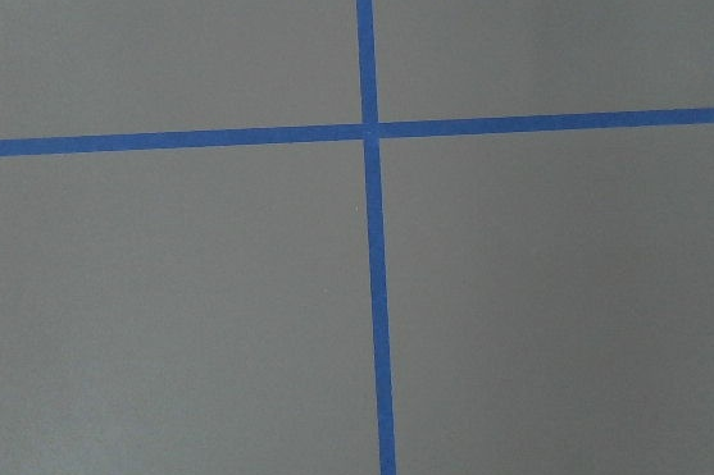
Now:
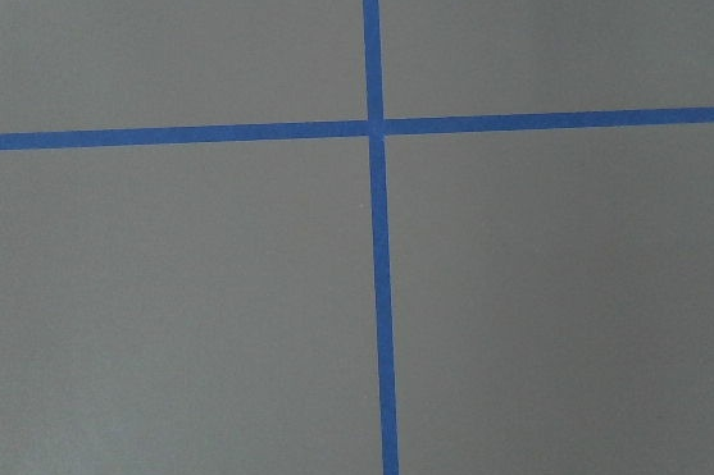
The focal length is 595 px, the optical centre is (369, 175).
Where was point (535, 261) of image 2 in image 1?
[530, 263]
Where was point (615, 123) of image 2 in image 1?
[609, 125]
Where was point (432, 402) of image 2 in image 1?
[429, 404]
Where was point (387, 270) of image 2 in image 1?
[383, 273]
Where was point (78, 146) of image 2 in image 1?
[74, 152]
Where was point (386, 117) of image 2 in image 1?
[380, 120]
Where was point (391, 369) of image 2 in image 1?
[388, 371]
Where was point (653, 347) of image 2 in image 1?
[648, 347]
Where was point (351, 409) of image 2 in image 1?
[348, 411]
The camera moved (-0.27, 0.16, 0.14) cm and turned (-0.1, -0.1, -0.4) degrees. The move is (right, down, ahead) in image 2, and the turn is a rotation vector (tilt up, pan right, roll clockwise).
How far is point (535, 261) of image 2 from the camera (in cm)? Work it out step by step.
In image 1: (530, 263)
Lens distortion: small
Corrected for the turn = (530, 263) rotated by (0.1, 0.1, 0.4) degrees = (530, 263)
Parallax in x = 530 - 535 = -5 px, too small to triangulate
Depth by eye ≈ 37.9 cm
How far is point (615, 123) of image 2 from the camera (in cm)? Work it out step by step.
In image 1: (609, 125)
Lens distortion: small
Corrected for the turn = (609, 125) rotated by (0.1, 0.1, 0.4) degrees = (611, 126)
Parallax in x = 611 - 615 = -4 px, too small to triangulate
Depth by eye ≈ 38.0 cm
